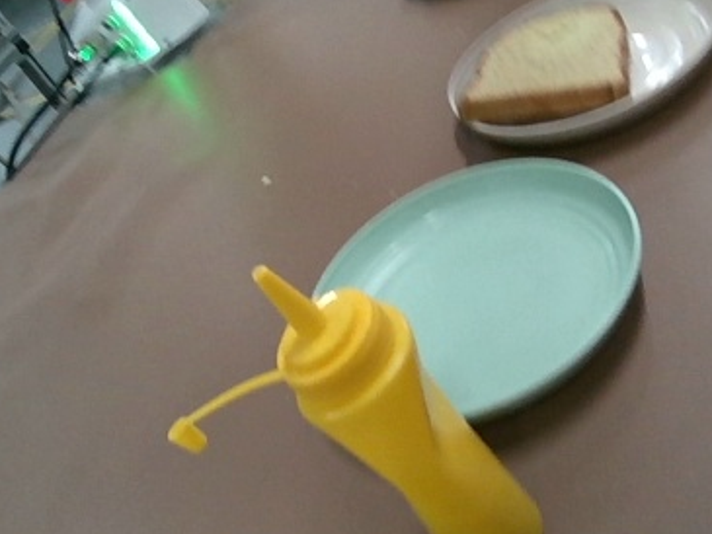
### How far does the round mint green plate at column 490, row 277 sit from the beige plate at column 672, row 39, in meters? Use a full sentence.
distance from the beige plate at column 672, row 39 to the round mint green plate at column 490, row 277 is roughly 0.237 meters

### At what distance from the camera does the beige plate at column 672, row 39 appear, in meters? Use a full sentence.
In camera coordinates, the beige plate at column 672, row 39 has a depth of 0.529 meters.

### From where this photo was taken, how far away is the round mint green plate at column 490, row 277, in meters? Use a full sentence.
The photo places the round mint green plate at column 490, row 277 at a depth of 0.441 meters.

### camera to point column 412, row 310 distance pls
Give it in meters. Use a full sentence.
Looking through the camera, point column 412, row 310 is about 0.449 meters away.

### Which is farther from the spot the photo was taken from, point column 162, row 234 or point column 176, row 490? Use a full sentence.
From the camera's viewpoint, the farther of point column 162, row 234 and point column 176, row 490 is point column 162, row 234.

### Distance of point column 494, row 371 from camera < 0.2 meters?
No.

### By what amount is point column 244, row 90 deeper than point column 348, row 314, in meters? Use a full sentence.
Subtracting the depth of point column 348, row 314 from that of point column 244, row 90 gives 0.633 meters.

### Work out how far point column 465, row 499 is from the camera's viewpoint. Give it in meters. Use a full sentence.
The photo places point column 465, row 499 at a depth of 0.268 meters.

